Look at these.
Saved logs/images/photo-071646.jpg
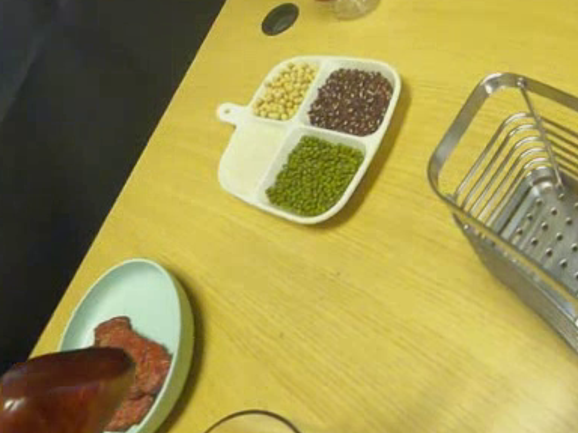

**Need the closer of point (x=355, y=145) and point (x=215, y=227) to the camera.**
point (x=355, y=145)

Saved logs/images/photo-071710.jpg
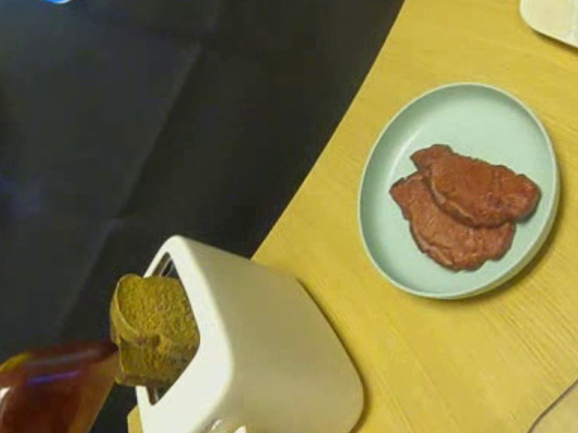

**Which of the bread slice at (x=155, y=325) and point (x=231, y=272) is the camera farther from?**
point (x=231, y=272)

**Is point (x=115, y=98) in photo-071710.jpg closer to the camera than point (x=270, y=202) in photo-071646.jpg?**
no

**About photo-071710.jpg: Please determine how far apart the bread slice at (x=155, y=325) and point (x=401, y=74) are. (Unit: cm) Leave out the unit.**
44.3

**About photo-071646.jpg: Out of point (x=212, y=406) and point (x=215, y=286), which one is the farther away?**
point (x=215, y=286)

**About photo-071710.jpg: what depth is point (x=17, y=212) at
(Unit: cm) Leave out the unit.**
56.0

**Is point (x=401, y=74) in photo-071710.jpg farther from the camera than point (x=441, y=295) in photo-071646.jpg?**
yes

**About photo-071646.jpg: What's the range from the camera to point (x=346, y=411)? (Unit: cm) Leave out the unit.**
27.9

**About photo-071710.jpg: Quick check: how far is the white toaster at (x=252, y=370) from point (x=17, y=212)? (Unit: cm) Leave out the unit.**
42.6

